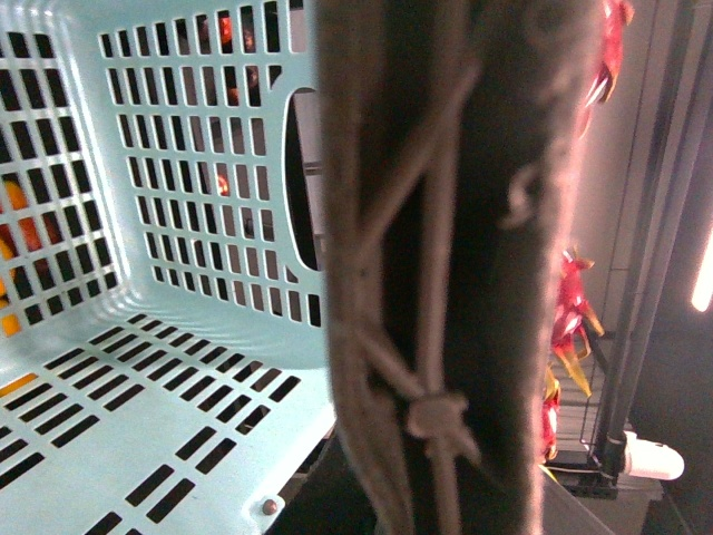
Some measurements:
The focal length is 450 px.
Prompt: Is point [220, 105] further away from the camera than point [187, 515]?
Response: Yes

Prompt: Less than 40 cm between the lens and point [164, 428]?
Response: Yes

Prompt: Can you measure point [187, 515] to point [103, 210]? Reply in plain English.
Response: Straight line: 22.7 cm.

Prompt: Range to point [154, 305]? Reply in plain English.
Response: Roughly 35.0 cm from the viewpoint.

